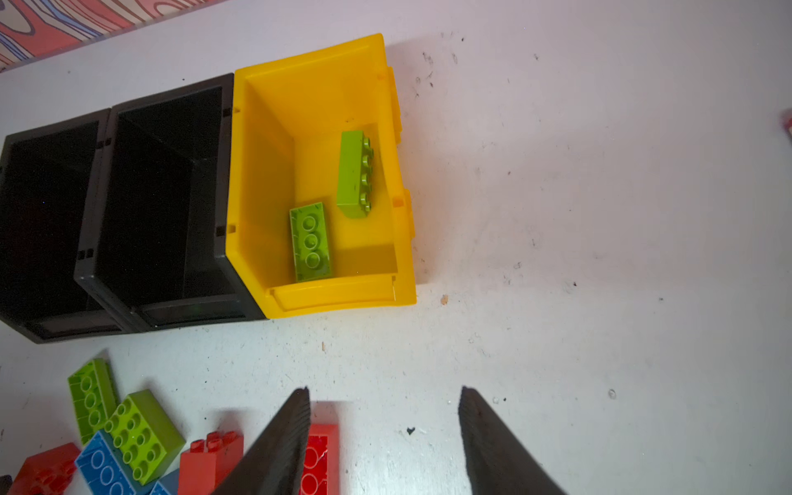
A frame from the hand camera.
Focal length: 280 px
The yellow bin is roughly 0.119 m across.
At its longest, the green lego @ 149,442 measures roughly 0.068 m.
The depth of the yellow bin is 0.233 m.
